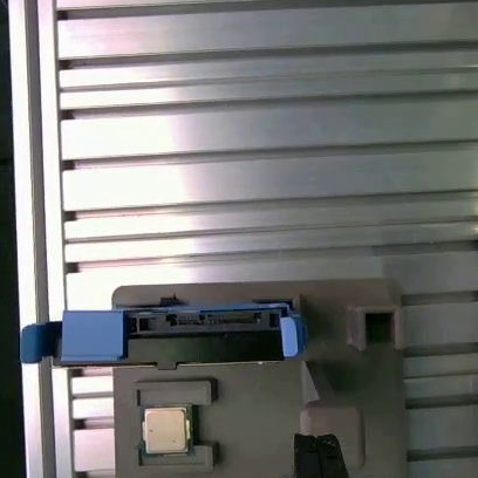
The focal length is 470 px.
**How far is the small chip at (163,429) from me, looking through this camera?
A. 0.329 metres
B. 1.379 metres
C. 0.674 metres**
A.

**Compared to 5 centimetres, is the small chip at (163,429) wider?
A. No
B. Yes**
A.

